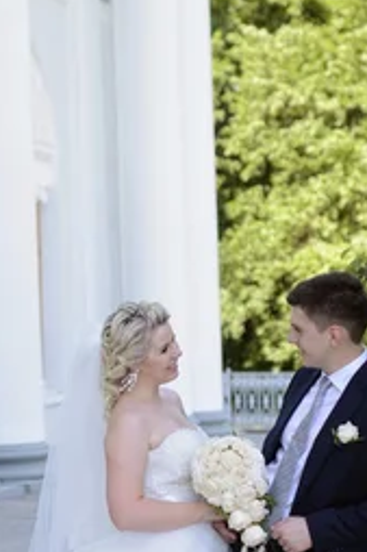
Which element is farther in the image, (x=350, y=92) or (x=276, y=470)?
(x=350, y=92)

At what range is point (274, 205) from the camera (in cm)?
2799

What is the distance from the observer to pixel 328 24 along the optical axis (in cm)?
2873

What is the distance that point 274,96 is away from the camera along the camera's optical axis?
28.2 metres

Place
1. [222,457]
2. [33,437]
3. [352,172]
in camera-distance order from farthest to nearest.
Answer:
[352,172], [33,437], [222,457]

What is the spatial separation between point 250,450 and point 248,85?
83.5 ft

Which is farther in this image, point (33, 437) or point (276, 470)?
point (33, 437)

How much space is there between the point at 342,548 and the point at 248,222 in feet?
81.6

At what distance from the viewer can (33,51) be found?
1773cm

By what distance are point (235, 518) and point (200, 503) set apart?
12.6 inches

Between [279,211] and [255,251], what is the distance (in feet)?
3.50

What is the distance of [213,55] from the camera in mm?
29768

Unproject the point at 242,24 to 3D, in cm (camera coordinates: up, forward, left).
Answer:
(601, 2943, -138)

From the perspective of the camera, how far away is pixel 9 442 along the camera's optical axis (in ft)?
41.0

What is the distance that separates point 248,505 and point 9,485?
350 inches

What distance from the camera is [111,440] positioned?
3.83 meters

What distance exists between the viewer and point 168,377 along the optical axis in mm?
3953

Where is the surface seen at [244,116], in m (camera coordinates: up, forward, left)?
(3.73, 28.66, -1.41)

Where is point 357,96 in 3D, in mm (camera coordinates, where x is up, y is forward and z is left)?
(4006, 27670, -3874)

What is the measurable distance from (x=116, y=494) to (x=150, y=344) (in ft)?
1.63

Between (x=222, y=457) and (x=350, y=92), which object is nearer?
(x=222, y=457)

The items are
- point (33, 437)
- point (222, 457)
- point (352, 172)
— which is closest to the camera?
point (222, 457)

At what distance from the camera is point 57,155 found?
1829 centimetres
